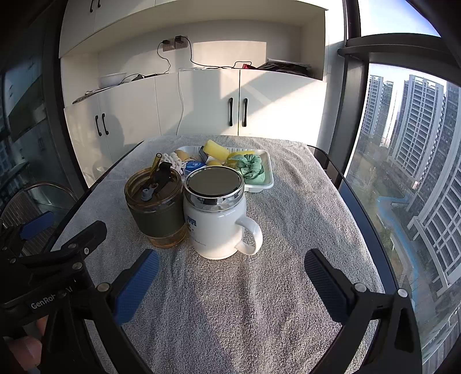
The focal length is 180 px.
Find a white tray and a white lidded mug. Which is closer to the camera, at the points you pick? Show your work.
White tray: at (266, 184), depth ≈ 37.8 cm
White lidded mug: at (217, 213), depth ≈ 21.0 cm
Depths: 21.0 < 37.8
Answer: white lidded mug
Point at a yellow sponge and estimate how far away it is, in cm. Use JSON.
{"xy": [217, 150], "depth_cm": 45.3}
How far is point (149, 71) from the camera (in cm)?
88.8
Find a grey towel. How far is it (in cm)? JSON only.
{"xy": [230, 302], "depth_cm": 21.2}
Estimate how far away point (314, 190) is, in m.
0.410
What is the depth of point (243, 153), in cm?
43.9
